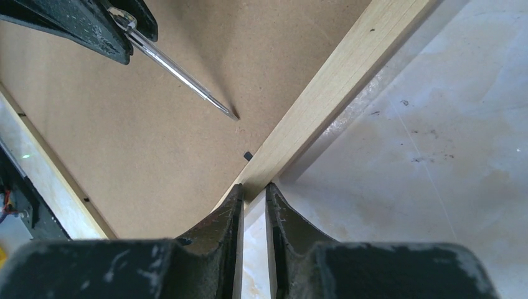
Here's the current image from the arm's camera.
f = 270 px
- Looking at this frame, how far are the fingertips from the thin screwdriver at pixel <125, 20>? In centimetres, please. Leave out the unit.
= 10.3
